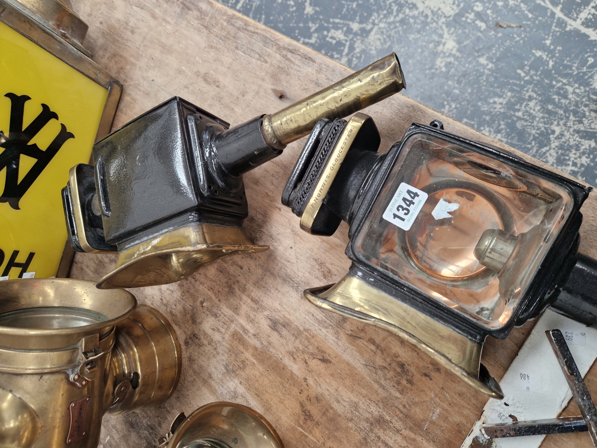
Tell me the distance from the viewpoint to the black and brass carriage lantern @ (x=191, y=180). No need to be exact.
56 cm.
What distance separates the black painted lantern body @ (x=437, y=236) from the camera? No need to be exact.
52 cm.
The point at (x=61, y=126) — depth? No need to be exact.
71 cm.
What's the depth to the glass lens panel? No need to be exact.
51 cm.
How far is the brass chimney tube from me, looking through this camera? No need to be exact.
53 cm.
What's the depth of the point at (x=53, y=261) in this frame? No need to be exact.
76 cm.
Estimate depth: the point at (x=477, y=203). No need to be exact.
51 cm.
